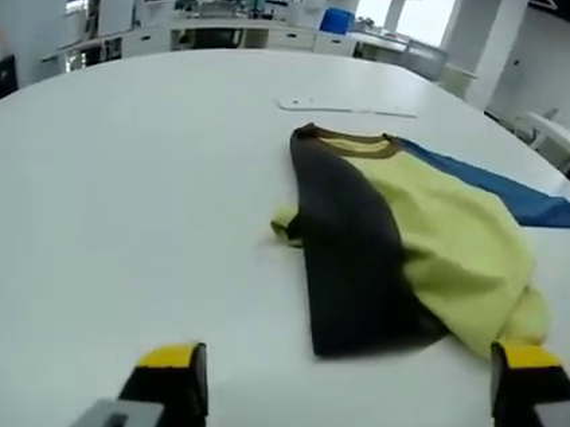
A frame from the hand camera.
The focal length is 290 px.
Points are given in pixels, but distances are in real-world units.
1. need distance the spot at x=278, y=375 to the spot at x=381, y=122
No need to be exact.
440 mm
2. Which of the spot at x=211, y=8 and the spot at x=265, y=332 is the camera farther from?
The spot at x=211, y=8
3. Please tell me whether the spot at x=381, y=122 or the spot at x=278, y=0 is farther from the camera.
The spot at x=278, y=0
4. Which would the camera see as farther away: the spot at x=278, y=375 or the spot at x=373, y=172?
The spot at x=373, y=172
5. what is distance of the spot at x=406, y=386 to the camera
No need to be exact.
142 mm
6. Give an estimate of the distance between the spot at x=406, y=386 and the spot at x=265, y=332. No need to be exact.
97 mm
